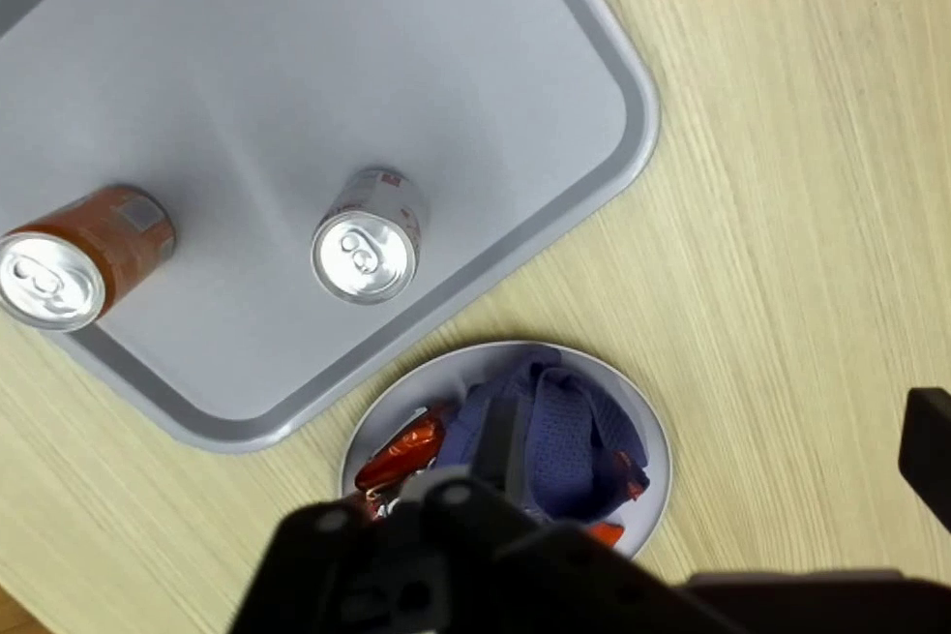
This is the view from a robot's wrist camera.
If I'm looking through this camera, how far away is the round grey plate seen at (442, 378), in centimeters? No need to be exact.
53 cm from the camera.
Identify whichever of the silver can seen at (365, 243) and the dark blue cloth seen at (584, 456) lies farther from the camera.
The dark blue cloth is the more distant one.
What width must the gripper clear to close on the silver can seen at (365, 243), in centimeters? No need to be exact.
It's about 5 cm across.
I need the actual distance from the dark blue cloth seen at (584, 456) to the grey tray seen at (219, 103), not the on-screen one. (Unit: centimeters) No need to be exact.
Around 32 cm.
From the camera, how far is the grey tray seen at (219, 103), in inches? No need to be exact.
The camera is 17 in from the grey tray seen at (219, 103).
